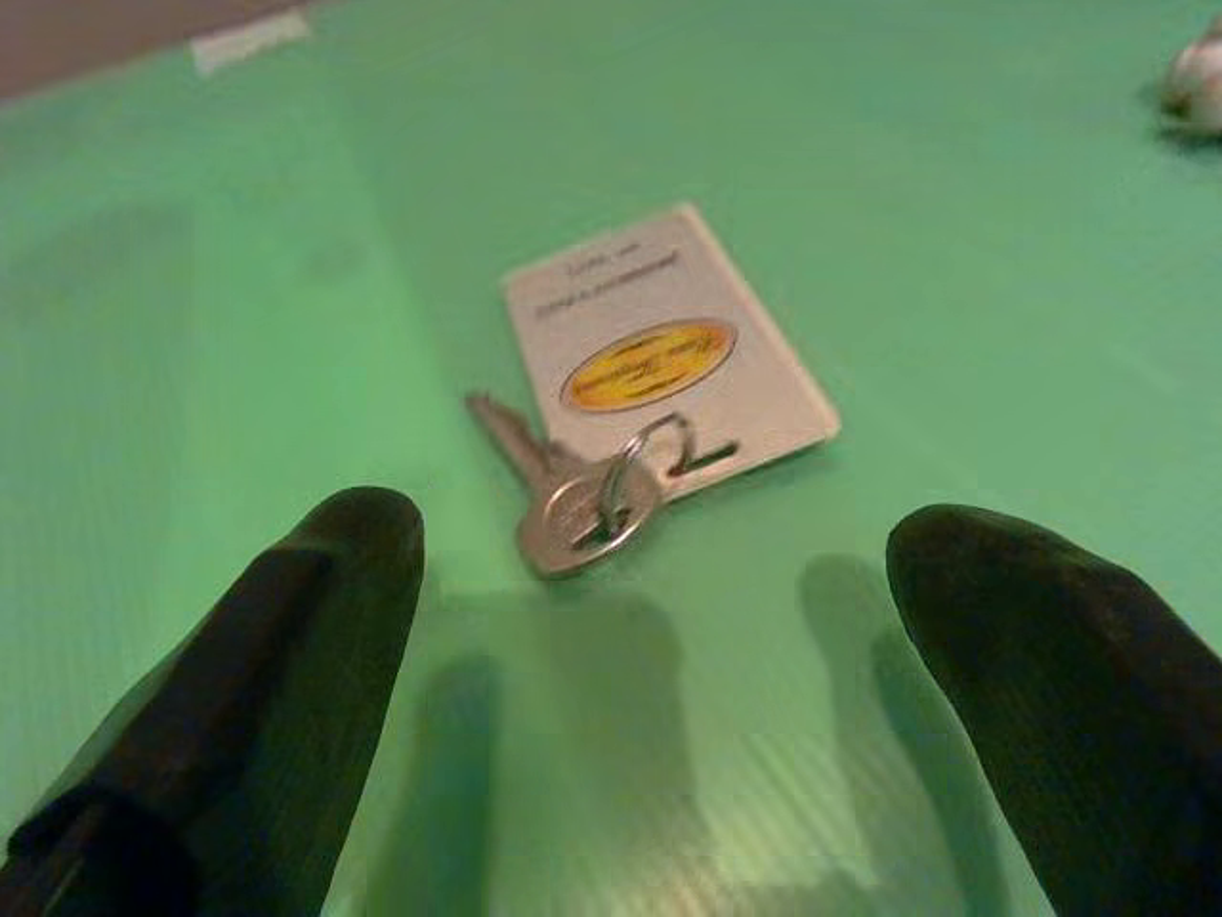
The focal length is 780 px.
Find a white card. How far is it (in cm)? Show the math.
Pixel: (642, 325)
Edge pixels: (541, 405), (769, 316)
Span in the image = √((769 − 541)² + (405 − 316)²) = 245 px
Physical span ≈ 5.4 cm
Distance from the camera = focal length × physical span ÷ span in the image = 780 × 5.4 ÷ 245 = 17.2 cm
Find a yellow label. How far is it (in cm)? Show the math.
Pixel: (669, 358)
Edge pixels: (563, 394), (735, 337)
Span in the image = √((735 − 563)² + (394 − 337)²) = 181 px
Physical span ≈ 4.0 cm
Distance from the camera = focal length × physical span ÷ span in the image = 780 × 4.0 ÷ 181 = 17.2 cm
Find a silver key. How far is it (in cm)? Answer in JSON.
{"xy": [566, 535], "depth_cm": 14.3}
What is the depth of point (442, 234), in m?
0.24
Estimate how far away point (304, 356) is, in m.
0.21
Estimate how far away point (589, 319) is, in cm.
18.5
